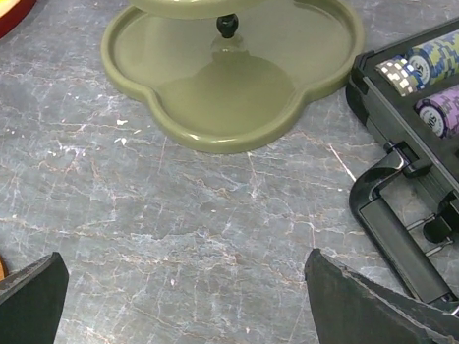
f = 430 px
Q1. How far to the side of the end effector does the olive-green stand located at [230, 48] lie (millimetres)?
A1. right: 46mm

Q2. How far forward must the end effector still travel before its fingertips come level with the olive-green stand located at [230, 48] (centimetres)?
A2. approx. 35.0cm

